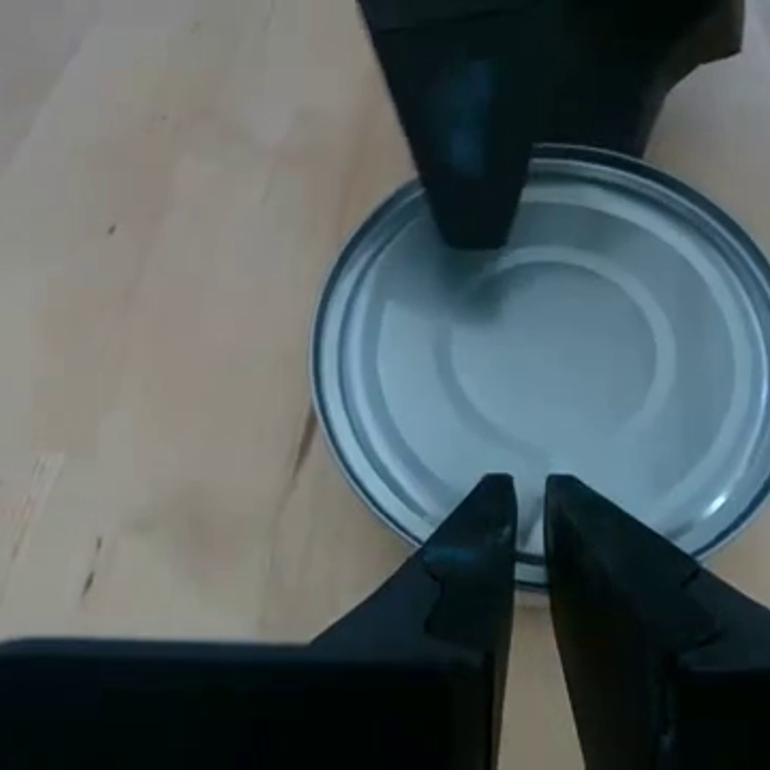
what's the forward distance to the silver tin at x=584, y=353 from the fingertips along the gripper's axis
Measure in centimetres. 2.9 centimetres
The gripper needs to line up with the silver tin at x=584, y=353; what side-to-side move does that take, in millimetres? 16 millimetres to the right
